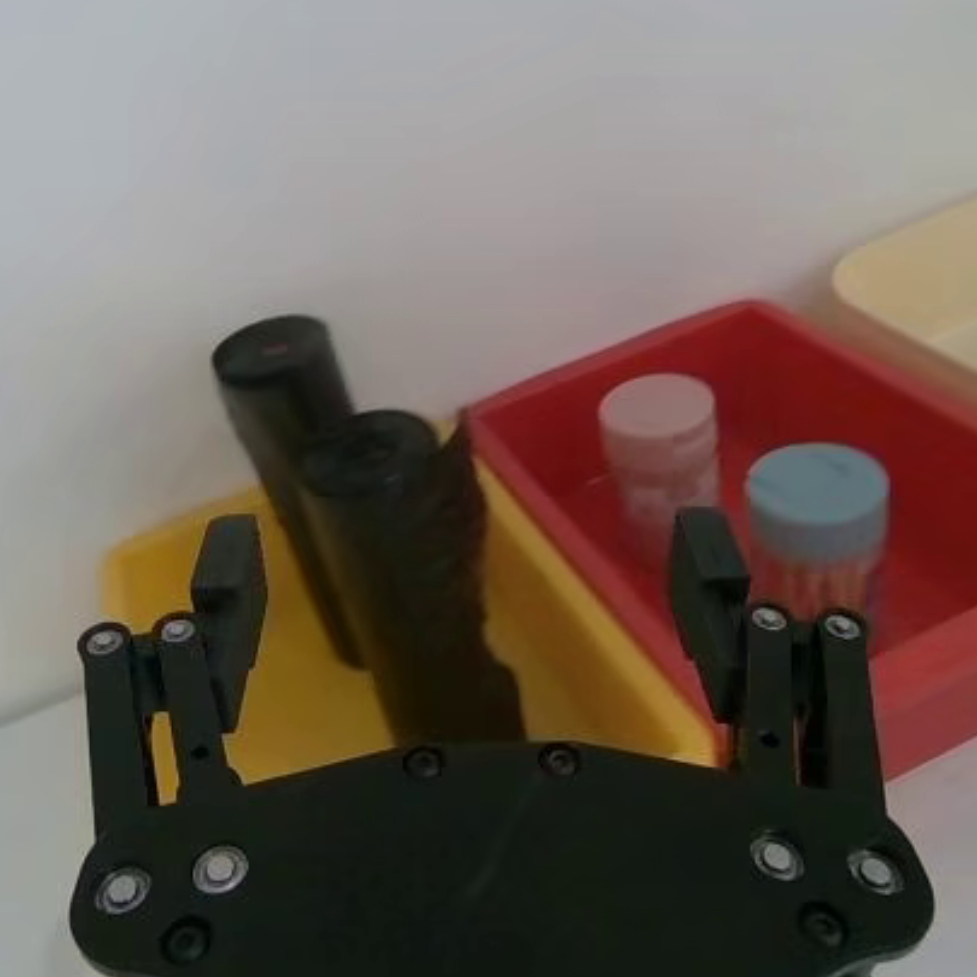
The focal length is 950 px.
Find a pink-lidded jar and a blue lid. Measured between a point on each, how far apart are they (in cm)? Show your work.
Pink-lidded jar: at (659, 416), depth ≈ 42.0 cm
Blue lid: at (814, 493), depth ≈ 35.3 cm
Gap in the image plane ≈ 5.3 cm
Depth gap = 42.0 − 35.3 = 6.7 cm
Distance = √(gap in the image plane² + depth gap²) = √(5.3² + 6.7²) = 8.5 cm
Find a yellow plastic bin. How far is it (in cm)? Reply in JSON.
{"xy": [594, 688], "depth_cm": 34.7}
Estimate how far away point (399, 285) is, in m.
0.432
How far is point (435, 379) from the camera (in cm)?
45.9
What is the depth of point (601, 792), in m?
0.111
